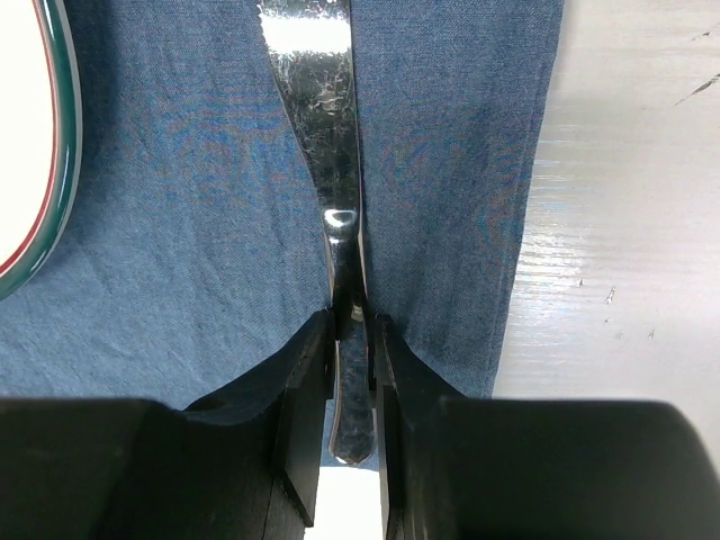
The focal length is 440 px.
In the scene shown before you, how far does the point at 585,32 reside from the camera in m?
0.105

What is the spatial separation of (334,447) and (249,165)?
115 millimetres

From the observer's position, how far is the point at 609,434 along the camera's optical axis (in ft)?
0.104

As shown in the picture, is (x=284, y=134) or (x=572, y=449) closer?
(x=572, y=449)

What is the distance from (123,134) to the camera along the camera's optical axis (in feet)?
0.402

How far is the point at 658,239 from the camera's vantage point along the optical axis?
130 millimetres

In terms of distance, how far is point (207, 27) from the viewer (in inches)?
4.24

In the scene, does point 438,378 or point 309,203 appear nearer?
point 438,378

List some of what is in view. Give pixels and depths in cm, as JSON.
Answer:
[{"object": "silver knife", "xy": [318, 90], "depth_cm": 11.2}]

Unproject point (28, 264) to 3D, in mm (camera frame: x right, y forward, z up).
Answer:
(-104, 133, 1)

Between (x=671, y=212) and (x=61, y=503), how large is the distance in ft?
0.483

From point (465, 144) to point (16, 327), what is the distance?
0.175m

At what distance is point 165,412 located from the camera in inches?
1.42

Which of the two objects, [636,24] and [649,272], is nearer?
[636,24]

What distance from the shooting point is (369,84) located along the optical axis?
11.1 centimetres

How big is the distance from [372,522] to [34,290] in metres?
0.180

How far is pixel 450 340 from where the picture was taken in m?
0.147

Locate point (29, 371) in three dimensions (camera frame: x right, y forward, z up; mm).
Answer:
(-137, 176, -42)
